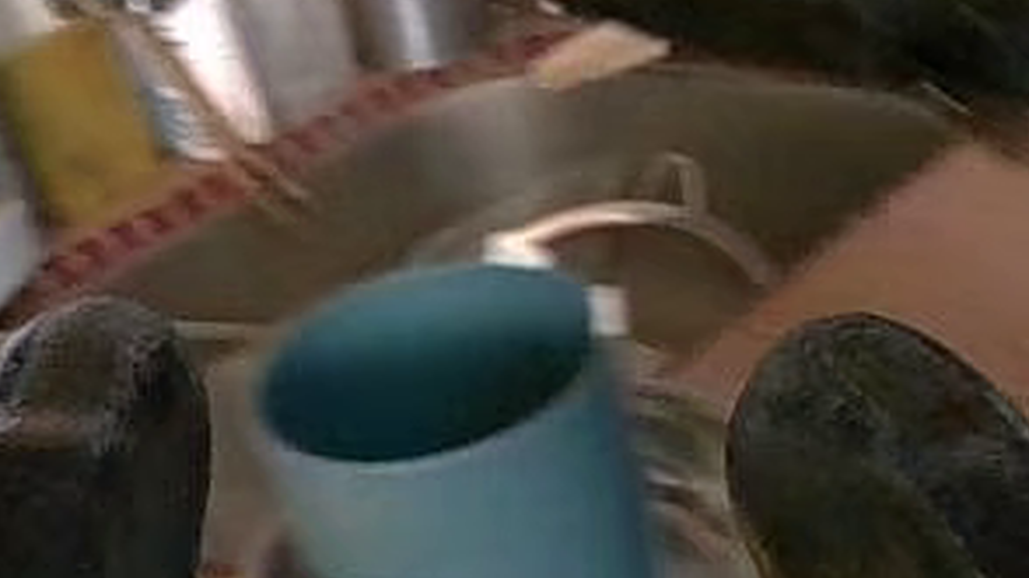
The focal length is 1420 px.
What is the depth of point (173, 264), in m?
0.707
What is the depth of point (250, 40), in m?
0.750
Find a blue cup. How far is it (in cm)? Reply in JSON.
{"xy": [453, 488], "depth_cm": 27.5}
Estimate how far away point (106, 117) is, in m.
0.733
